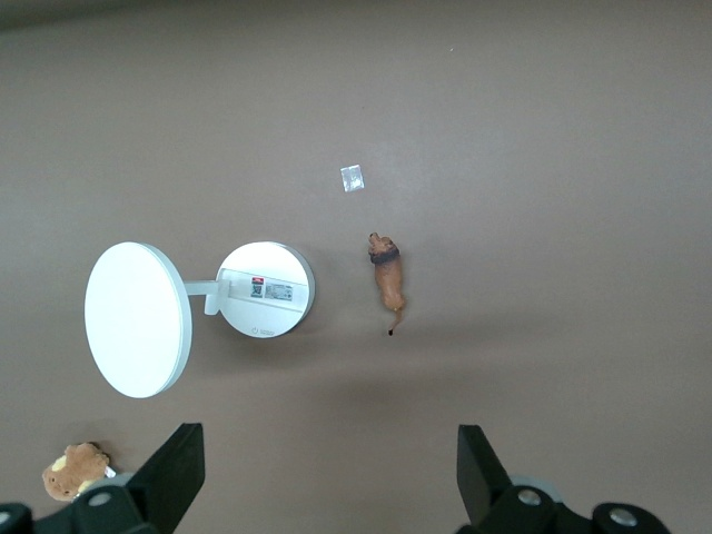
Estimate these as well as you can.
How far back from the lens is the spot at (127, 121)? Tell me briefly.
=> The spot at (127, 121) sits about 559 millimetres away.
Say the depth of the spot at (17, 317). Tell me briefly.
=> Its depth is about 594 millimetres.
Is the spot at (682, 394) in excess of 1000 millimetres from the lens? (yes/no)
=> No.
Between the spot at (160, 502) and the spot at (208, 99), what's closest to the camera? Tell me briefly.
=> Should be the spot at (160, 502).
